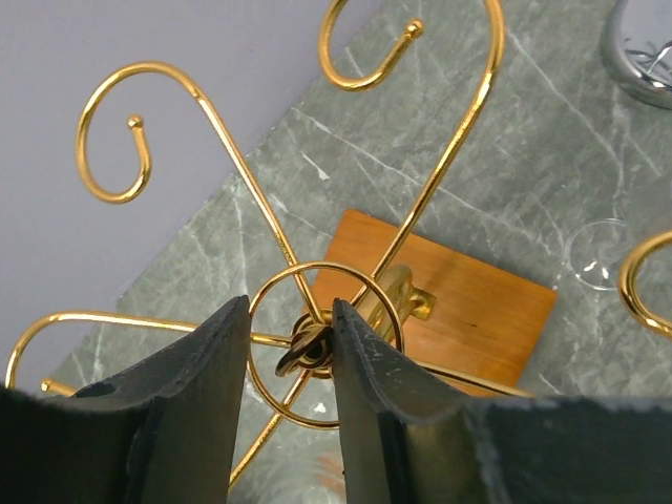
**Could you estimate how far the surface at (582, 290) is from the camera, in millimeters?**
~429mm

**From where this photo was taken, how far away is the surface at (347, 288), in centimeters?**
~46.2cm

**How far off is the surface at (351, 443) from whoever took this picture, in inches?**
~3.9in

